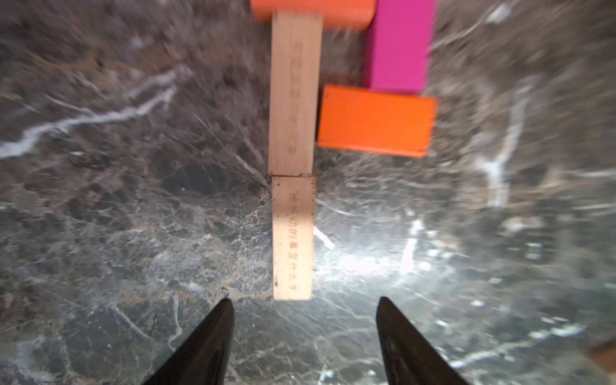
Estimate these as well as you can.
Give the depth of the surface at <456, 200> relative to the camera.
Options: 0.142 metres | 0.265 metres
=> 0.142 metres
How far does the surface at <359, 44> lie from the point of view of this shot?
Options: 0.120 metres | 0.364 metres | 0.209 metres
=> 0.120 metres
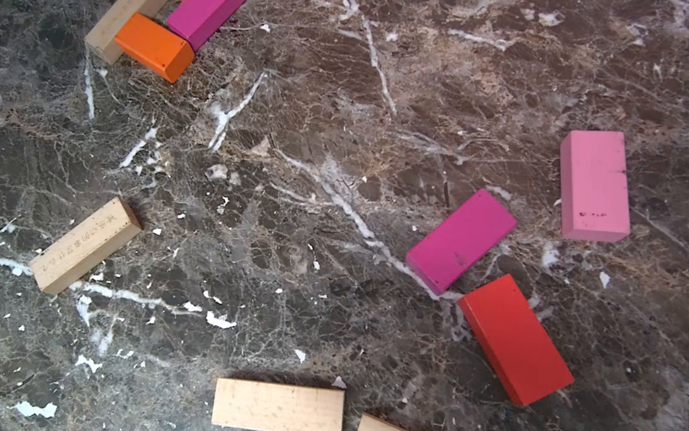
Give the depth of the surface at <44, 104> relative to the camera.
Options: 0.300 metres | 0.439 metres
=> 0.300 metres
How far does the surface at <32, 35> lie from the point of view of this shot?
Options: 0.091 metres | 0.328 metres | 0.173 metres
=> 0.328 metres
